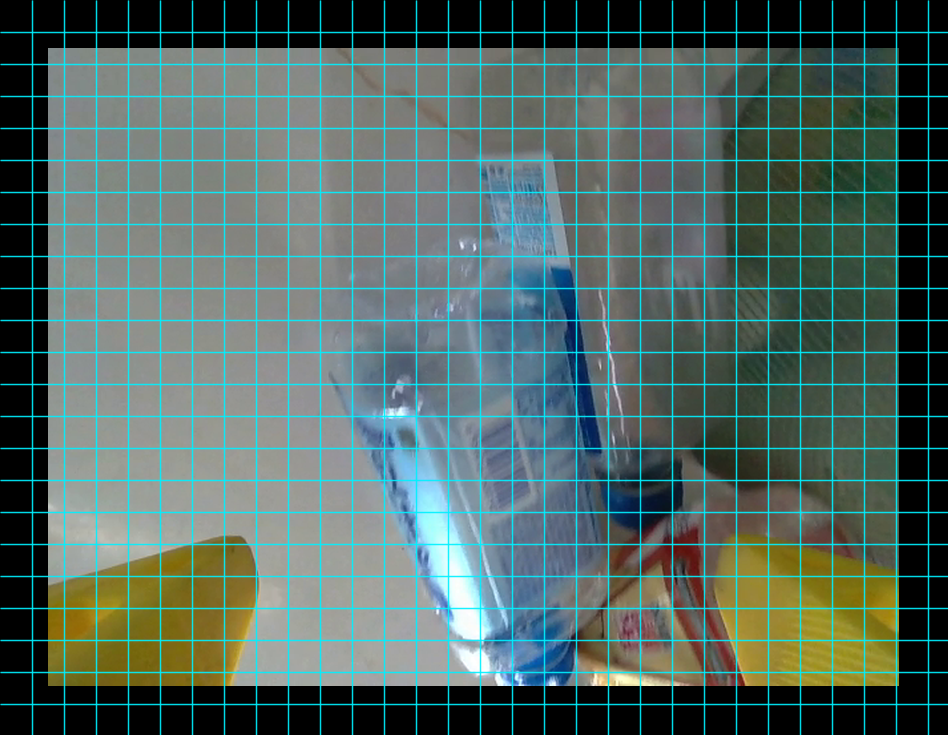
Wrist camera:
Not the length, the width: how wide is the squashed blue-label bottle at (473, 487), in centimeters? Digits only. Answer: 5.3
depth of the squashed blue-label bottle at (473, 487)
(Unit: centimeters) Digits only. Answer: 12.4
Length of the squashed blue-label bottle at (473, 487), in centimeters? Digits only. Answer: 12.3
